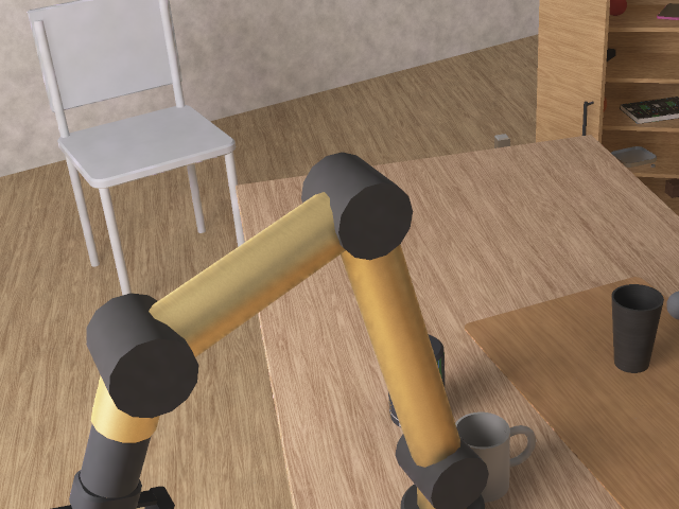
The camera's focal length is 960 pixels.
the cup at [634, 326]–the mug at [498, 455] distance ... 0.30 m
the point at [567, 45] depth ... 2.84 m
estimated 3D distance, the point at [455, 383] to the point at [251, 401] ... 1.24 m
farther from camera (the cup at [634, 326] vs the mug at [498, 455]) ... the cup
the point at [393, 308] z-depth ... 0.89 m
